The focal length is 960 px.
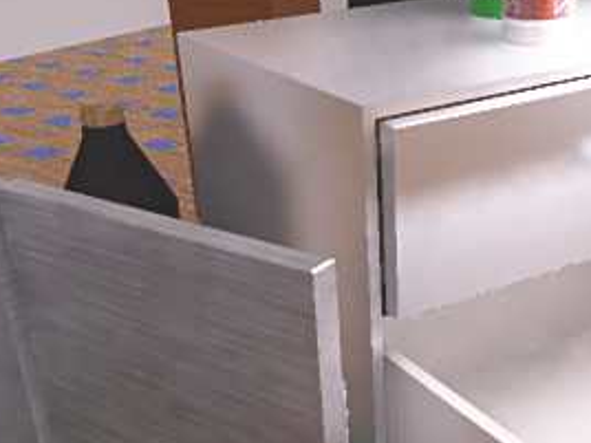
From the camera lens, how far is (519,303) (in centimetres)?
66.9

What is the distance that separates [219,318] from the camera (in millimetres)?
411

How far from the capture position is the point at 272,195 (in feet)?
1.934

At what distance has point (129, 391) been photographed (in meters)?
0.474

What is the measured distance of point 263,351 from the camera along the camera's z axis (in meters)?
0.400

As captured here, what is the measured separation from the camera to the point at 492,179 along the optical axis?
1.668 ft
